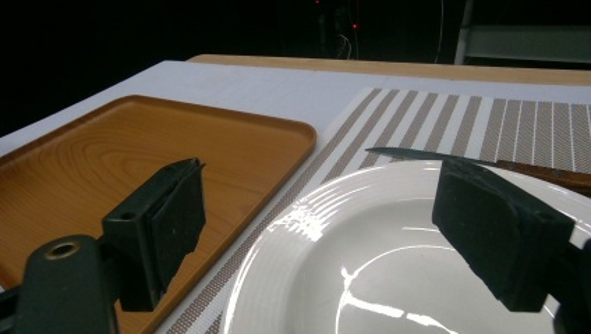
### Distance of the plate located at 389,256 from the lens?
189 mm

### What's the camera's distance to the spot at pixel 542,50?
1224 mm

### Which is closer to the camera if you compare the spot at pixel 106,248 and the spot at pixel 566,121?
the spot at pixel 106,248

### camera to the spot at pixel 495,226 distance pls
75 mm

